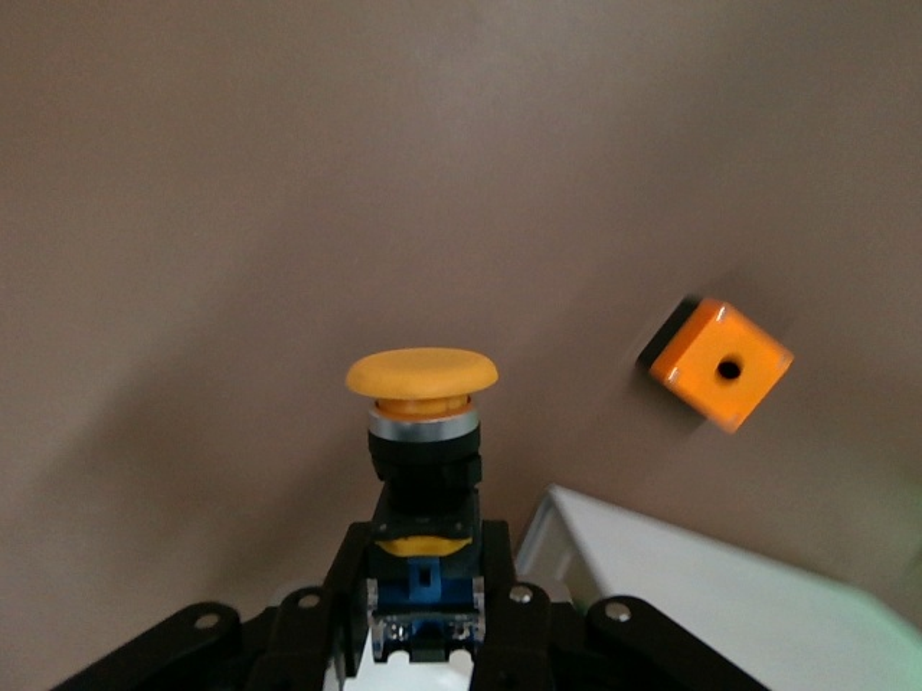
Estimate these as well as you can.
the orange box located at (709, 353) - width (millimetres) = 96
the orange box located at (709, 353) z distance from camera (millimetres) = 429
